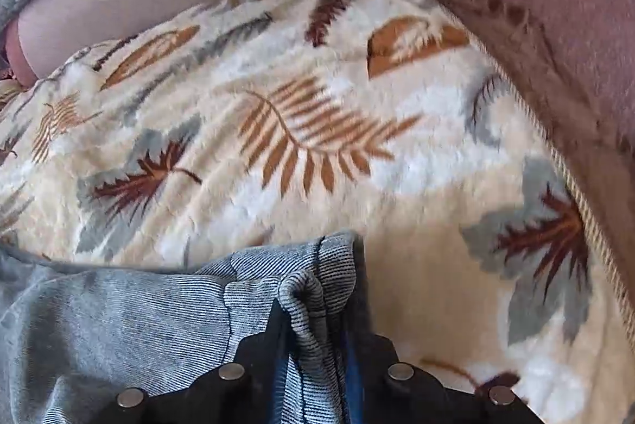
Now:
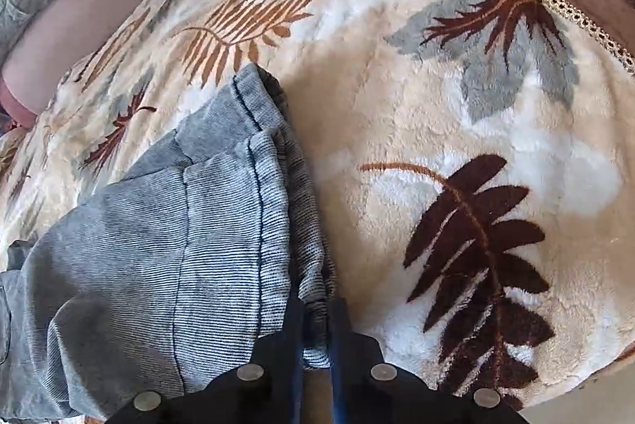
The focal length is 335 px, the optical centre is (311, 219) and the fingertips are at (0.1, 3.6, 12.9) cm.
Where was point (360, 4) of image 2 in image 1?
[442, 171]
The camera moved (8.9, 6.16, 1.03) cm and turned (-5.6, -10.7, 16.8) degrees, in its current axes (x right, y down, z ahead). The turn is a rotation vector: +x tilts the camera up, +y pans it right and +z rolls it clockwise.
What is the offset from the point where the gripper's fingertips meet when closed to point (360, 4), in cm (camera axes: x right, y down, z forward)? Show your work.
Same point in image 1: (442, 171)
Lens distortion: significant, but it mostly cancels in the depth
With the camera's turn undone = (442, 171) rotated by (5.6, 10.7, -16.8) degrees = (497, 81)
Shift in x = 497 - 360 = 137 px
Pixels from centre = 497 - 311 = 186 px
Depth = (focal length × move right - pixels from centre × move ahead) / shift = (335 × 8.9 - 186 × 1.03) / 137 = (2981.5 - 191.58) / 137 = 2789.92 / 137 = 20.4 cm
Right of the camera ≈ 3.5 cm
Down from the camera ≈ -15.5 cm
Offset = (right, down, depth) - fingertips = (3.5, -15.5, 20.4) - (0.1, 3.6, 12.9) = (3.4, -19.1, 7.5) cm
Between the fingers? no
